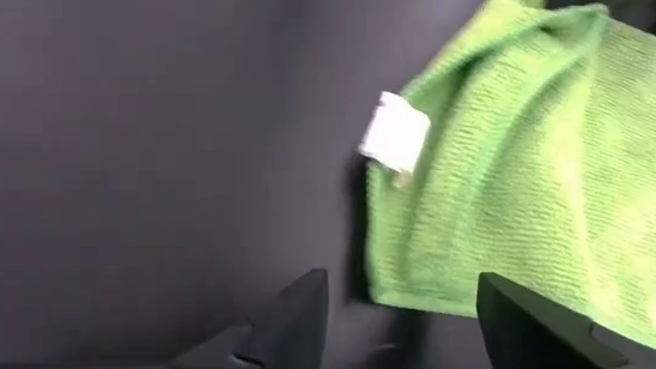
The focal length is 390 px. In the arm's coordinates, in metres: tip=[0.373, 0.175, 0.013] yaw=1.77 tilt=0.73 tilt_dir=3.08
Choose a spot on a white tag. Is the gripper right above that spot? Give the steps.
White tag: pixel (394, 127)
Going straight down, the gripper lands at: (395, 286)
Error right in the image ≈ -0.002 m
Error up in the image ≈ 0.050 m
Image right, in the arm's axes = (cos(yaw), sin(yaw)) = (cos(1.77), sin(1.77)) = (-0.198, 0.980)
Image up, in the arm's axes = (-sin(yaw), cos(yaw)) = (-0.980, -0.198)
Move = error right * image right + error up * image up = -0.002 * (-0.198, 0.980) + 0.050 * (-0.980, -0.198) = (-0.049, -0.012) m
Goal = tip + move = (0.373, 0.175) + (-0.049, -0.012) = (0.324, 0.163) m
Distance to move = sqrt((-0.049)^2 + (-0.012)^2) = 0.050 m
Lined up (within 0.02 m)? 0.050 >= 0.02, so no
